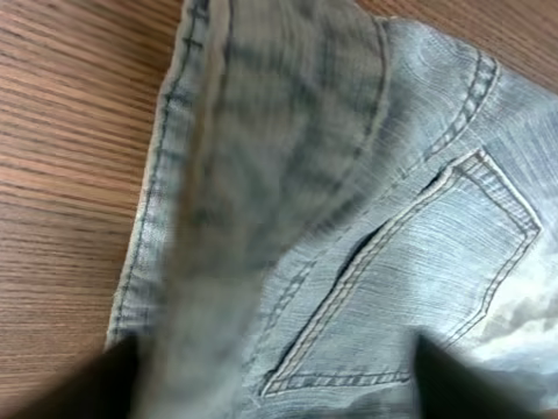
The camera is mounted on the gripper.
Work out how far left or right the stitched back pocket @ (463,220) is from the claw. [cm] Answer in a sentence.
Compared with the fingertips, the stitched back pocket @ (463,220) sits off to the side by 8.9 cm to the right.
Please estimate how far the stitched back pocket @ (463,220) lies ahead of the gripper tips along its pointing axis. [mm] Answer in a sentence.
The remaining forward travel before the fingers are even with the stitched back pocket @ (463,220) is 90 mm.
